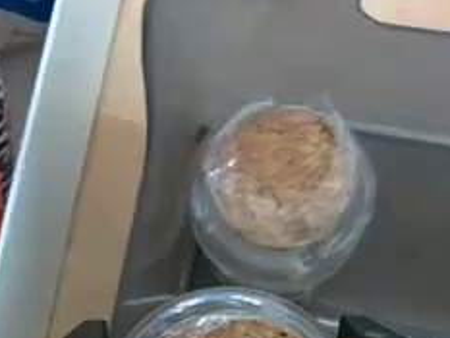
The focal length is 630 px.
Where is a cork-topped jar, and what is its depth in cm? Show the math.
Location: (284, 182)
Endpoints: (203, 247), (356, 145)
Size in pixels = √((356 − 203)² + (247 − 145)²) = 184 px
Actual size ≈ 3.7 cm
Depth = focal length × actual size / size in pixels = 630 × 3.7 / 184 = 12.7 cm
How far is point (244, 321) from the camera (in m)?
0.092
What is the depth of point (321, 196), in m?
0.126
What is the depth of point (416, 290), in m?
0.179
